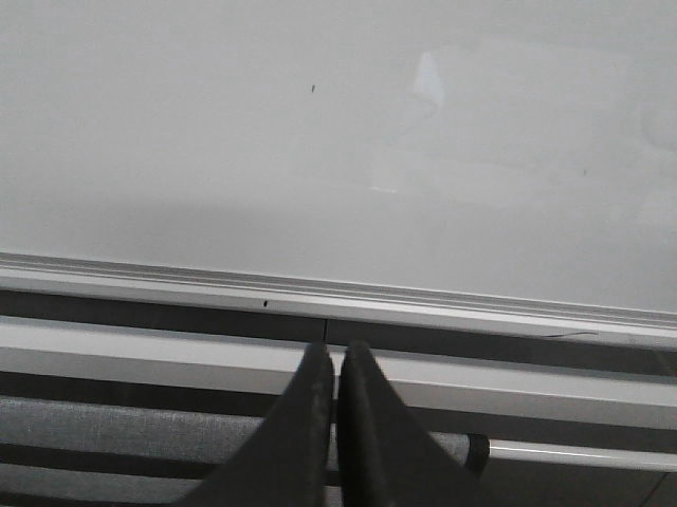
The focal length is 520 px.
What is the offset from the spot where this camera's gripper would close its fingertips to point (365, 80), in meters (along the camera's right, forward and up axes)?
(0.010, 0.075, 0.089)

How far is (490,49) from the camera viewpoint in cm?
18.4

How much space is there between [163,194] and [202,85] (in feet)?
0.161

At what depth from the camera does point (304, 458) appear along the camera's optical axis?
0.230 ft

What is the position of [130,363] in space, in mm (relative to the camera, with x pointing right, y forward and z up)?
(-96, 243, -61)

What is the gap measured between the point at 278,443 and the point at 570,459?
250mm

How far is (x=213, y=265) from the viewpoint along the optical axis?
225 millimetres

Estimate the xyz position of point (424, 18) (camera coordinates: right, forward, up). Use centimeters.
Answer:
(2.9, 18.1, 7.4)

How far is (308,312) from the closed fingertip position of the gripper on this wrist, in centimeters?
10.9

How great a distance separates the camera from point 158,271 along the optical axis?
0.762ft

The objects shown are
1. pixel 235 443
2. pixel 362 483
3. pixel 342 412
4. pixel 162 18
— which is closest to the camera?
pixel 362 483

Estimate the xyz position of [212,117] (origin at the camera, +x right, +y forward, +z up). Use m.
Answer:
(-0.049, 0.200, 0.044)

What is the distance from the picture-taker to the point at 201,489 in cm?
6.3

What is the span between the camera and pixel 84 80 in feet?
0.640

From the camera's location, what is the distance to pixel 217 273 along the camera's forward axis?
23.3 centimetres

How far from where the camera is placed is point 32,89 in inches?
7.77

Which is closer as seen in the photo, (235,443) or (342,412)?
(342,412)

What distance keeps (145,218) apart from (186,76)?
0.063m

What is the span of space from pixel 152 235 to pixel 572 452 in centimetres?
23.4

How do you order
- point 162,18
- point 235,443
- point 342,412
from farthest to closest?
point 235,443, point 162,18, point 342,412

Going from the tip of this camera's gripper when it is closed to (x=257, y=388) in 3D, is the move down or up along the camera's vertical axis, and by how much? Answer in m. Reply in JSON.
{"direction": "down", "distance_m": 0.040}

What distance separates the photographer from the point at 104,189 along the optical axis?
21.5 cm

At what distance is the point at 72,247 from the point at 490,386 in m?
0.199

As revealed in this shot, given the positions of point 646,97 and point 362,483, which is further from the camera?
point 646,97

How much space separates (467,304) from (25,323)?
7.52 inches

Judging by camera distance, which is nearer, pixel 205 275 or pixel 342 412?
pixel 342 412

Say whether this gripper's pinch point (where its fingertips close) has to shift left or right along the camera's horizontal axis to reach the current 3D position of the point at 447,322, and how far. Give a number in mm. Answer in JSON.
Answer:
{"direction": "right", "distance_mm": 48}
